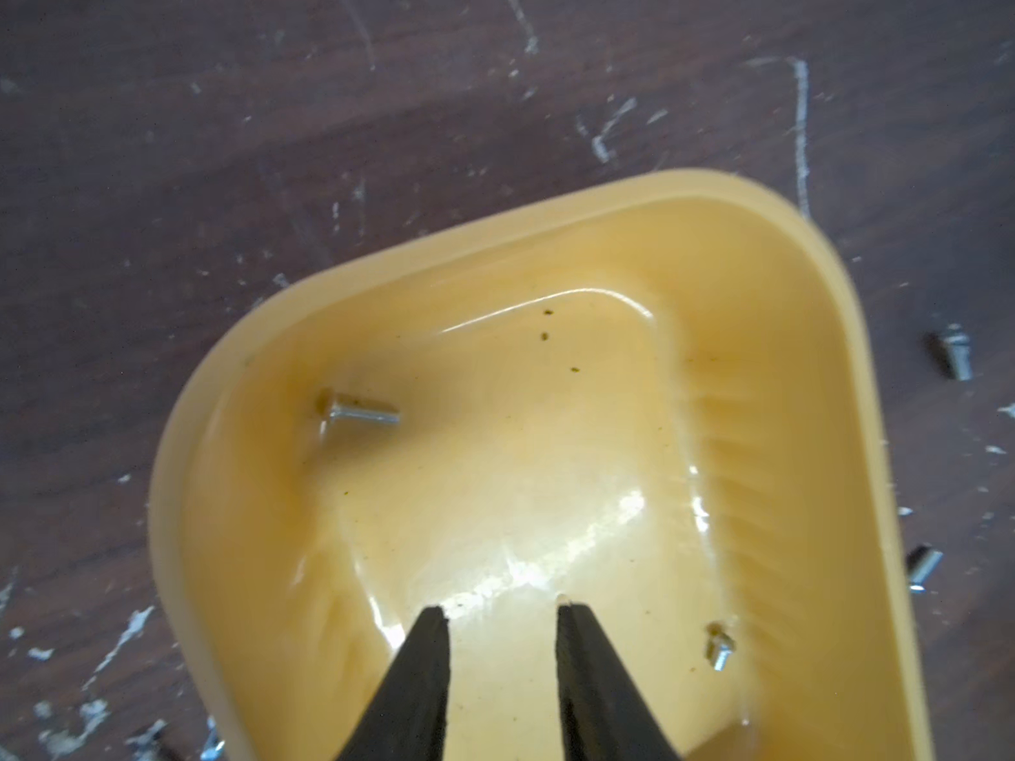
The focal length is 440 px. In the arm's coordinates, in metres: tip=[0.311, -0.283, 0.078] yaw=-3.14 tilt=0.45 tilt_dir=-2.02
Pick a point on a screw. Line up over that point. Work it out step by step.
Screw: at (925, 558)
Spot straight below the gripper: (460, 519)
Error right in the picture ≈ 0.219 m
Error up in the picture ≈ -0.033 m
Picture right, in the arm's axes = (cos(yaw), sin(yaw)) = (cos(-3.14), sin(-3.14)) = (-1.000, -0.002)
Picture up, in the arm's axes = (-sin(yaw), cos(yaw)) = (0.002, -1.000)
Move = error right × picture right + error up × picture up = 0.219 × (-1.000, -0.002) + (-0.033) × (0.002, -1.000) = (-0.219, 0.033) m
New position = tip + move = (0.311, -0.283) + (-0.219, 0.033) = (0.092, -0.250) m
Length of the move = √((-0.219)² + 0.033²) = 0.221 m
Lined up to begin with (within 0.02 m)? 0.221 ≥ 0.02, so no
